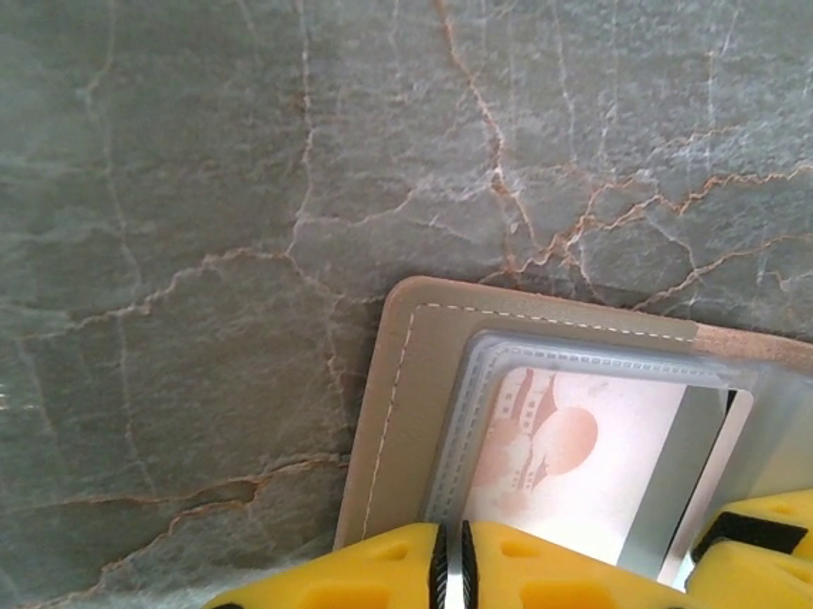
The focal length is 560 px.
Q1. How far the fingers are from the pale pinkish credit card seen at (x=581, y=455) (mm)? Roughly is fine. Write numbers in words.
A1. Twenty-seven millimetres.

